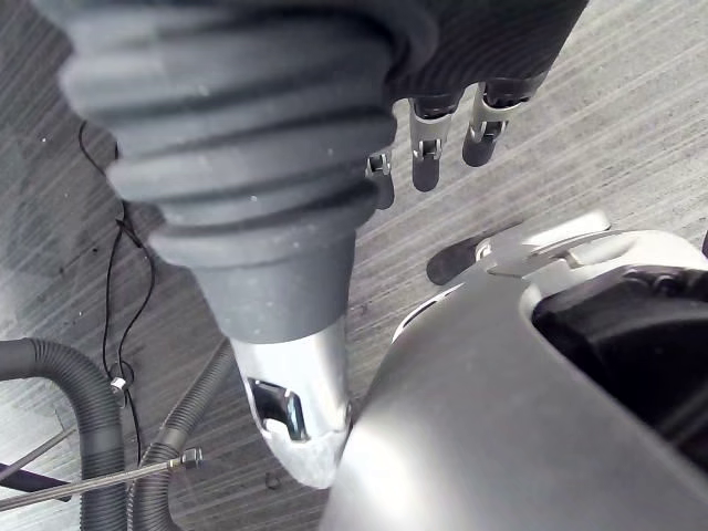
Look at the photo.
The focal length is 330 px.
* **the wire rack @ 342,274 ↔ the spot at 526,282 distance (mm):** not in this picture
* **floor in frame:** 1
